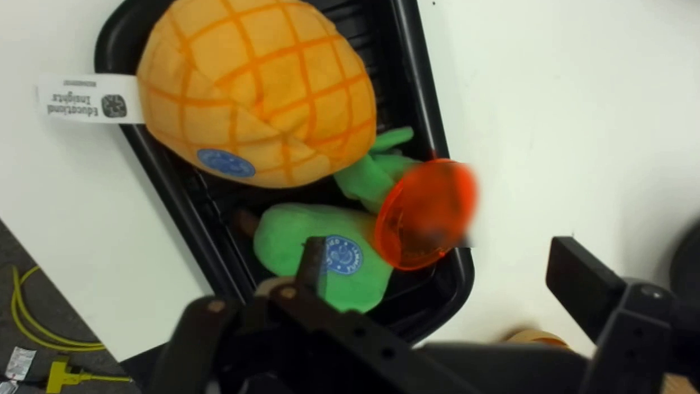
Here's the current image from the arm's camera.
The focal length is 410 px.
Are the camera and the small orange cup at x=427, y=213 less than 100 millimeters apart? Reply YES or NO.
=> NO
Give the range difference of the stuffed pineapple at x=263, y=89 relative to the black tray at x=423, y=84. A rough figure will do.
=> Depth difference is -69 millimeters.
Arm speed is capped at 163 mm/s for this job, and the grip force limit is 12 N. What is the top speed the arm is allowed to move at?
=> 163 mm/s
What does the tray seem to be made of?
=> Black plastic, by the look of it
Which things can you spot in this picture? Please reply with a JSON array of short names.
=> ["pineapple plush", "green plush pear", "translucent orange cup", "black tray", "white table", "yellow cable", "black gripper"]
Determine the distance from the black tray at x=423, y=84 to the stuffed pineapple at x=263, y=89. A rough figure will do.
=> I'd say 98 millimeters.
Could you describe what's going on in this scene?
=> A black tray holding soft plush fruit and a see-through orange cup sits on a white surface. Dark gripper parts reach in from the bottom of the view. Off to the lower left, a yellow cable lies on a grey floor.
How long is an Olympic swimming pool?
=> An Olympic swimming pool is 50 metres long.
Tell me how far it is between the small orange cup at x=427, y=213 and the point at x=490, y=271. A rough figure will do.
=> 128 millimeters
